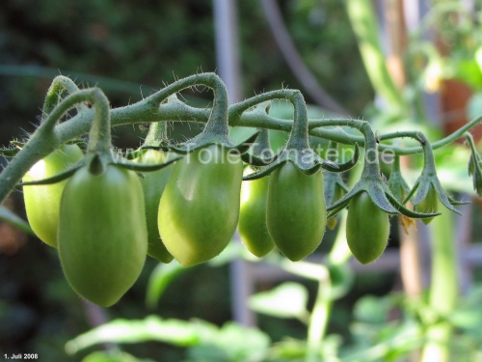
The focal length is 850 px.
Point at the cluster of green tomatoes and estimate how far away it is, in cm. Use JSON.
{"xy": [199, 189], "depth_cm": 24.6}
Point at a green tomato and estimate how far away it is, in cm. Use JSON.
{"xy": [102, 233], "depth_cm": 23.0}
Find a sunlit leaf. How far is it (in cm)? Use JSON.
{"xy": [138, 333], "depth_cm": 52.2}
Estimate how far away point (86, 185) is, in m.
0.230
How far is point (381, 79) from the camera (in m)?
0.618
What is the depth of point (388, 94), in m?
0.622
